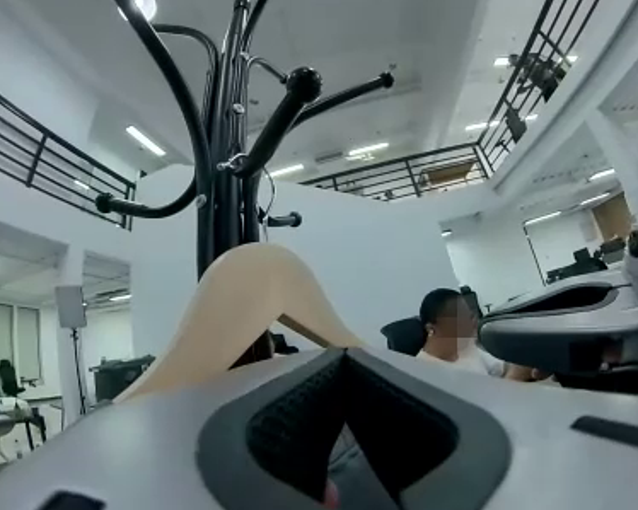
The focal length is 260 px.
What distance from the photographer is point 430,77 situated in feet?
13.21

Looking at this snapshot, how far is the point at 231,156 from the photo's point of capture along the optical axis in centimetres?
21.2

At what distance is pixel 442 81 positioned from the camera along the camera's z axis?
4.05 m

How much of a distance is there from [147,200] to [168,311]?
5.428 ft

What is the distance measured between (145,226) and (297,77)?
381.9 centimetres

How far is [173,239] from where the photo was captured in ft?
9.89

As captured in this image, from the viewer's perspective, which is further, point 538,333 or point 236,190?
point 236,190

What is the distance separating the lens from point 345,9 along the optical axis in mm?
2931

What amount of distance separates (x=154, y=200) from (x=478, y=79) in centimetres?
606.8

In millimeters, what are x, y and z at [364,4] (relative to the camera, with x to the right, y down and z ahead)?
(636, -3878, 2827)

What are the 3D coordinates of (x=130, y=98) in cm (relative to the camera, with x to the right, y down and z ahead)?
(-332.8, -258.4, 340.4)

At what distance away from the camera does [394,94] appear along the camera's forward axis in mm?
4560

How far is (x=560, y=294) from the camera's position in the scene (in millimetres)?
133

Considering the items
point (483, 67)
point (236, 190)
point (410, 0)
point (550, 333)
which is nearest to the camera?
point (550, 333)

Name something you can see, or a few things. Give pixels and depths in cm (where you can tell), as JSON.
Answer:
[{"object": "coat rack", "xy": [224, 132], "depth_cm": 21.8}, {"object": "wooden hanger", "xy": [243, 302]}]

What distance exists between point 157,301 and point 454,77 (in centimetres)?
621.5

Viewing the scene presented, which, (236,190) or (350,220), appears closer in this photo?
(236,190)

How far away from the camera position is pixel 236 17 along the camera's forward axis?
281 mm
